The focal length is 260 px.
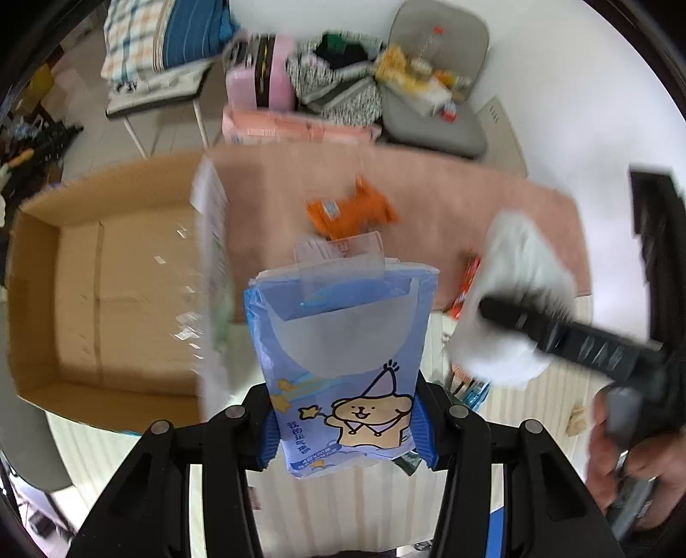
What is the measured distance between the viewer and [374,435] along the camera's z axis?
9.7 centimetres

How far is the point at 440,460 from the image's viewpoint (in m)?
0.065

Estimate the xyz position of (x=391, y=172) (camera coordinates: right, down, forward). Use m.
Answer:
(0.067, -0.172, 0.349)

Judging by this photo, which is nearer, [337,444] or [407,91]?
[337,444]

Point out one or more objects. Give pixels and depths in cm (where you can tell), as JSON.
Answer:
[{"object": "open cardboard box", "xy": [102, 283]}, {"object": "blue tissue pack", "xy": [343, 365], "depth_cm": 8.6}]

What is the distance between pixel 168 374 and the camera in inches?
10.33

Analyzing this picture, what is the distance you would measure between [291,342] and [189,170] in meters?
0.270

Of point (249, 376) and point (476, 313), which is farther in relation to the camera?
point (249, 376)

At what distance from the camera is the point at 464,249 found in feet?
1.210

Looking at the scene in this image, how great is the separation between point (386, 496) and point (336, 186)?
0.473 m

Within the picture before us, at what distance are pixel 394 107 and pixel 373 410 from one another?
0.901 metres

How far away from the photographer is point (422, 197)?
0.357 meters

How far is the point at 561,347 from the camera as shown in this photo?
0.104 metres

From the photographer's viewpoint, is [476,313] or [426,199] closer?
[476,313]

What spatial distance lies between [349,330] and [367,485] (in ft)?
1.197

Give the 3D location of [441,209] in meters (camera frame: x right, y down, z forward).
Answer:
(0.146, -0.123, 0.364)

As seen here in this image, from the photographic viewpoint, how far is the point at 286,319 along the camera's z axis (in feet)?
0.264

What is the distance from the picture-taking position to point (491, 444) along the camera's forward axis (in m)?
0.064
